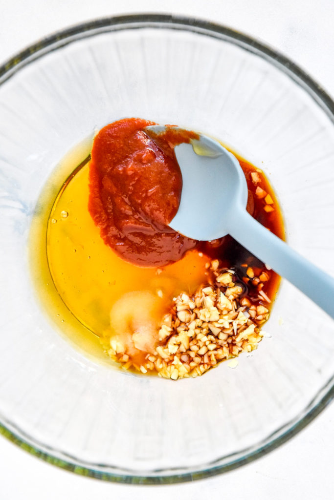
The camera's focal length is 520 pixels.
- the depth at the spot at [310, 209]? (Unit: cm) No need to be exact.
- 20 cm.
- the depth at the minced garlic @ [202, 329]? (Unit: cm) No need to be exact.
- 20 cm.
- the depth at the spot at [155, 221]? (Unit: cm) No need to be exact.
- 19 cm.
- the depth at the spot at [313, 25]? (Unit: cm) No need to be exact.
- 20 cm.
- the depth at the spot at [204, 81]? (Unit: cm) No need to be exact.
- 20 cm.
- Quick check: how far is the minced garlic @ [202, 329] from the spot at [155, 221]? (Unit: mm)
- 45 mm.
